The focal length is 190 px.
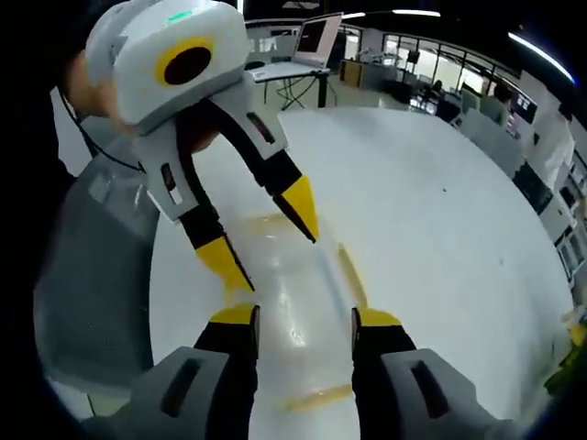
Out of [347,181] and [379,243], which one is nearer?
[379,243]

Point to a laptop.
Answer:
(312,37)

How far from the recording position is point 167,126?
86 millimetres

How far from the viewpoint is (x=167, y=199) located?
0.311 feet

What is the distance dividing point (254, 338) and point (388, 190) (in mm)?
343

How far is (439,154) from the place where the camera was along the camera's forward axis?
45.9cm

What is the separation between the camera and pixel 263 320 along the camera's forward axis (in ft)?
0.662

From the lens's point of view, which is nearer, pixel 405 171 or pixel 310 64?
pixel 405 171

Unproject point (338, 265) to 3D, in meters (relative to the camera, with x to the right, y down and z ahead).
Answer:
(0.051, 0.055, 0.246)

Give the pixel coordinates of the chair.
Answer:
(92,275)

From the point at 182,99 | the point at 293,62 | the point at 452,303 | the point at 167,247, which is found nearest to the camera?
the point at 182,99

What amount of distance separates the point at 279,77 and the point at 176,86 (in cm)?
58.4

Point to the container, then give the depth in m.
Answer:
[307,302], 0.216 m

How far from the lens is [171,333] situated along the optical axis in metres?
0.179

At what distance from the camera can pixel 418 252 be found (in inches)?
10.02

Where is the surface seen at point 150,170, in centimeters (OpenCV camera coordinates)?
(-8.9, -3.1, 8.8)

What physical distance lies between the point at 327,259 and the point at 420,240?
15.8cm

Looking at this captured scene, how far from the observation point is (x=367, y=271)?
0.240m

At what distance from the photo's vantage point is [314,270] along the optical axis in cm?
24.1

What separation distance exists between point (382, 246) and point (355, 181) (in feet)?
0.466
